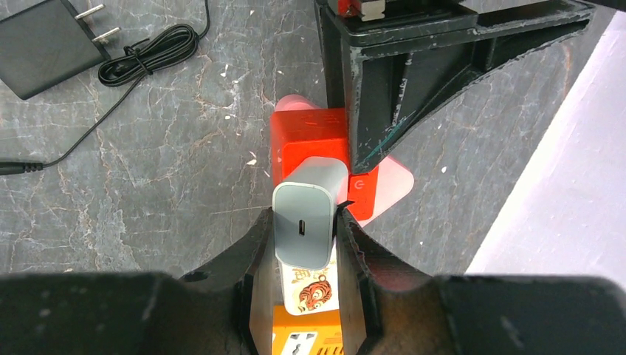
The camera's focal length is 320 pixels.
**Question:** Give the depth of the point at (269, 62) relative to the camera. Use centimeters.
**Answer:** It's about 24 cm away.

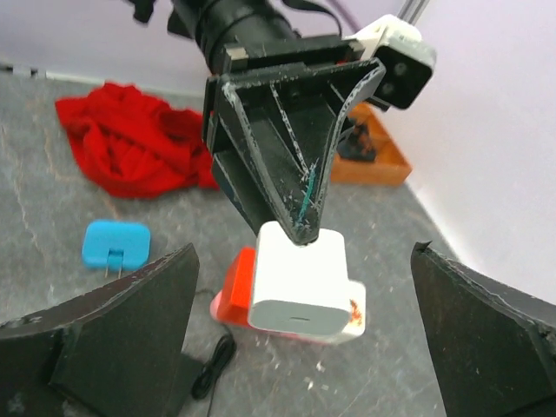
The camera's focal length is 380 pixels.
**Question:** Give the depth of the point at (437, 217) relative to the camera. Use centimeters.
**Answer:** It's about 70 cm away.

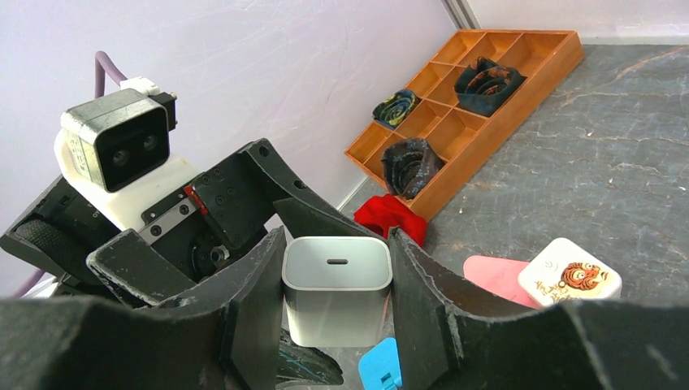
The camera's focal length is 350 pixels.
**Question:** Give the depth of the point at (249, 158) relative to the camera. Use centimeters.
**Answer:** It's about 22 cm away.

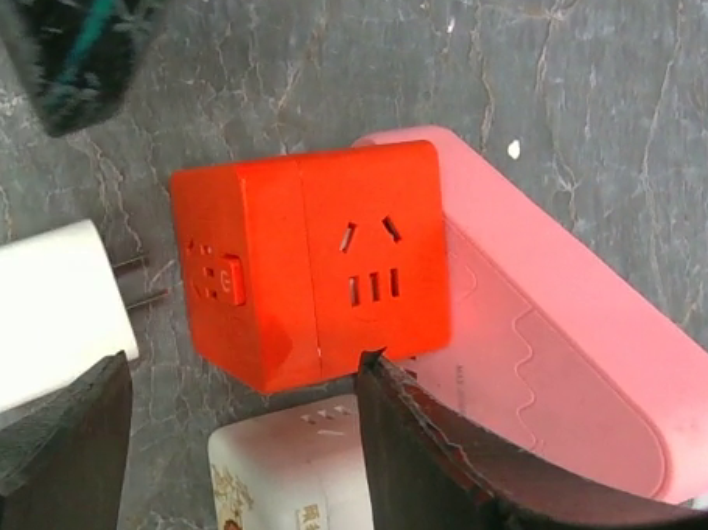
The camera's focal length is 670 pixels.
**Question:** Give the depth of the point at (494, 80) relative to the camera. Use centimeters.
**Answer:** It's about 27 cm away.

